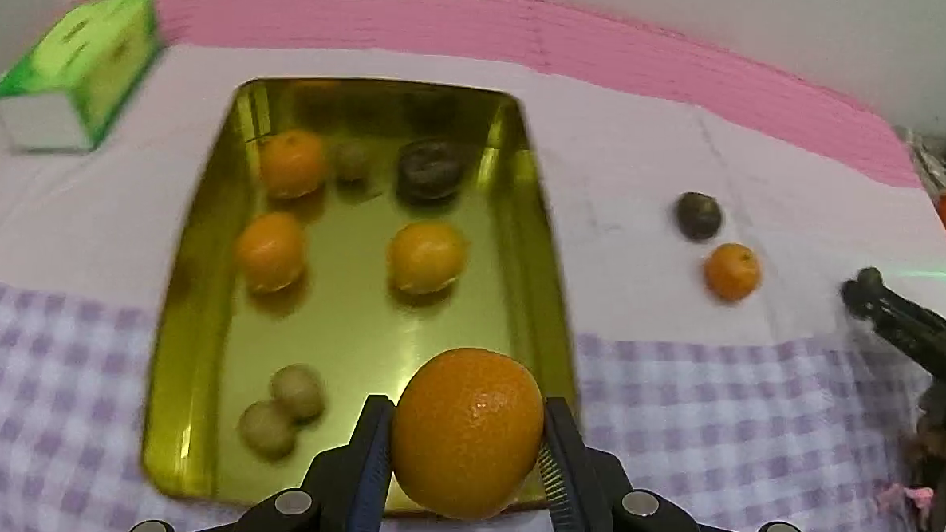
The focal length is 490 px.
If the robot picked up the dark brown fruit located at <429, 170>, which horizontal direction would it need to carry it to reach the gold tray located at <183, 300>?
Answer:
left
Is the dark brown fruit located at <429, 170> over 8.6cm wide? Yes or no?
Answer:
no
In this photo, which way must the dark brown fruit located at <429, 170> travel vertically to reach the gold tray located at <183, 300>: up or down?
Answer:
down
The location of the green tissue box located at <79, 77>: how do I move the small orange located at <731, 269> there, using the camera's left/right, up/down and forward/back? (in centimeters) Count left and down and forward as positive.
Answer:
(45.2, -13.7, -4.7)
